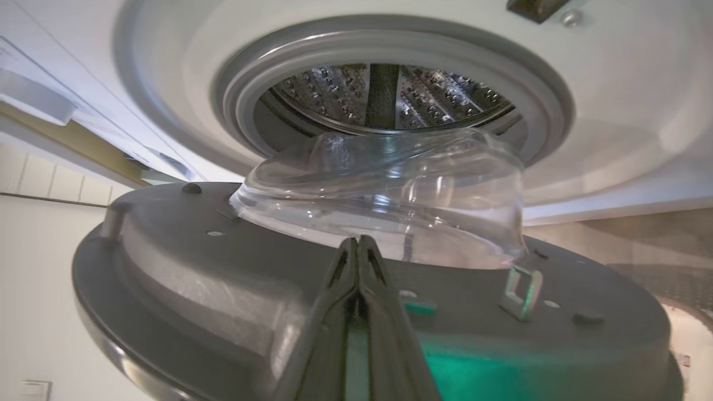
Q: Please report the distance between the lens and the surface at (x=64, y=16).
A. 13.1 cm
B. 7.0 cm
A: A.
